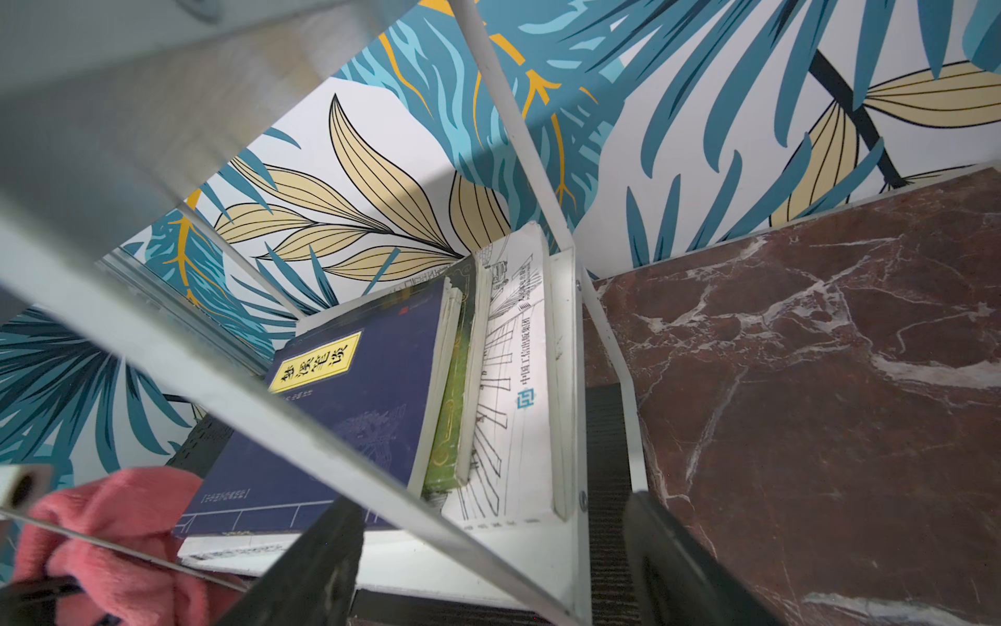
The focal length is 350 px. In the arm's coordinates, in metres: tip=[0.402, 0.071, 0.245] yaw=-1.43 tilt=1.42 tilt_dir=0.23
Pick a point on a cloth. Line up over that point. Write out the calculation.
Cloth: at (108, 530)
Spot straight below the gripper: (572, 584)
Gap right in the picture ≈ -0.310 m
Gap up in the picture ≈ 0.058 m
Picture right, in the arm's axes = (cos(yaw), sin(yaw)) = (cos(-1.43), sin(-1.43)) = (0.140, -0.990)
Picture up, in the arm's axes = (-sin(yaw), cos(yaw)) = (0.990, 0.140)
Move = gap right × picture right + gap up × picture up = -0.310 × (0.140, -0.990) + 0.058 × (0.990, 0.140) = (0.014, 0.315) m
Goal = tip + move = (0.402, 0.071) + (0.014, 0.315) = (0.416, 0.386) m
Length of the move = √(0.014² + 0.315²) = 0.315 m
Lined up before moving (within 0.02 m)? 0.315 ≥ 0.02, so no
